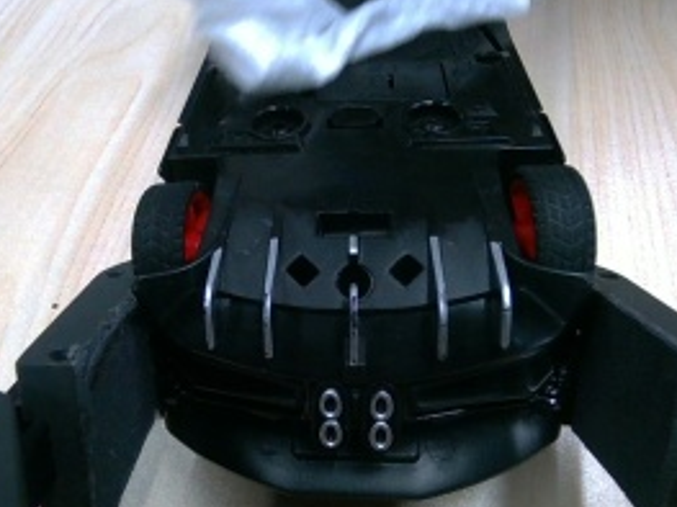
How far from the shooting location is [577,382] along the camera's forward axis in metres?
0.082

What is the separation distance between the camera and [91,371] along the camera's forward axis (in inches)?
2.41

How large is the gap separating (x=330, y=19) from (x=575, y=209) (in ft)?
0.185

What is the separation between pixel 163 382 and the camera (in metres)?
0.081

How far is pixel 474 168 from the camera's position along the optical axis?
0.269 feet

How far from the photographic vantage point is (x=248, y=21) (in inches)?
3.79

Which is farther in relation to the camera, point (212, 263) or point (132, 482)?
point (132, 482)

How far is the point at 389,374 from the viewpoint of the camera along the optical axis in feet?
0.223

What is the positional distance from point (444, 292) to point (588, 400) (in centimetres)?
3.1

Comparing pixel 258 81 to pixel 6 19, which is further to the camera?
pixel 6 19

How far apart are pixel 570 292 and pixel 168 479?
81 mm

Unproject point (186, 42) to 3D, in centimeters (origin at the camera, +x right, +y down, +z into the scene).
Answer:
(-4.9, -6.8, 17.6)

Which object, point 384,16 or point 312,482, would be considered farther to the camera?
point 384,16

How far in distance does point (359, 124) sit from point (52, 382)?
0.057 metres

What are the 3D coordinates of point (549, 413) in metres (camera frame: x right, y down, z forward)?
(0.030, 0.022, 0.080)

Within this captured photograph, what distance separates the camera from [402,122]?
89 mm

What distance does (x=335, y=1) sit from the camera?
0.350 feet

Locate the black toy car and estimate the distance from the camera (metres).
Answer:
(356, 320), 0.066 metres
